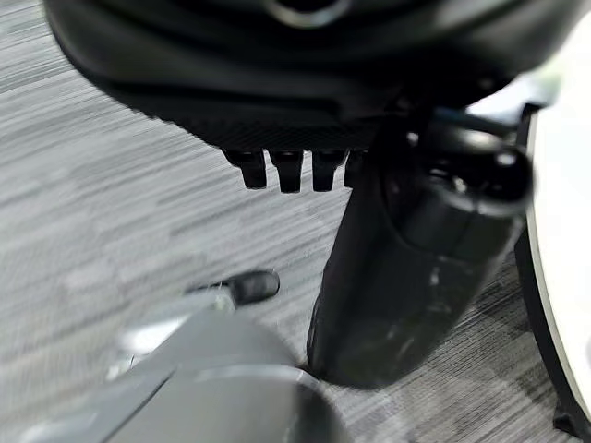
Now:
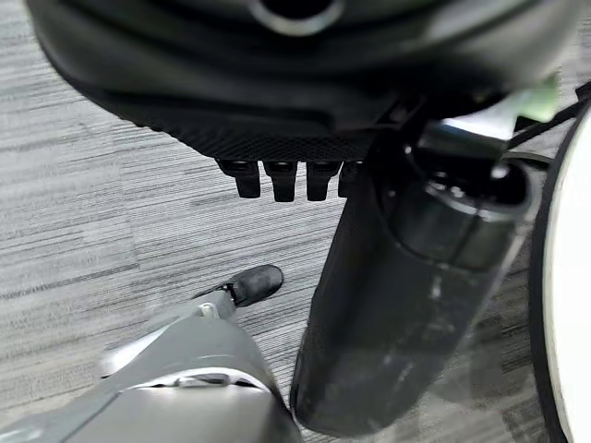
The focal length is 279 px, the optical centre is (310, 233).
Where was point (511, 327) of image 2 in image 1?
[511, 294]
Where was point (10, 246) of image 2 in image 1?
out of view
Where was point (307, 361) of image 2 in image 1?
on the gripper
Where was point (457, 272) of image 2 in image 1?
on the gripper
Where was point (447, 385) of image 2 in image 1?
[459, 363]
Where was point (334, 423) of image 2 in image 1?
on the gripper
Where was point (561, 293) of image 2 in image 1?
[553, 270]
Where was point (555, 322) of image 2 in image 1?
[552, 302]
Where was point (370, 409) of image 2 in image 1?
on the gripper
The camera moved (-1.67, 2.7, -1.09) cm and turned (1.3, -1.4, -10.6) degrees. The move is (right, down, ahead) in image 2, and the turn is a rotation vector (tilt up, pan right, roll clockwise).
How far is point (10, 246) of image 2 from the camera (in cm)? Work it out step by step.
Same point in image 1: out of view, so can't triangulate
Depth by eye ≈ 54.5 cm
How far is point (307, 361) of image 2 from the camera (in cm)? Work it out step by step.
Same point in image 1: it moves with the camera, so can't triangulate
Depth by eye ≈ 7.5 cm
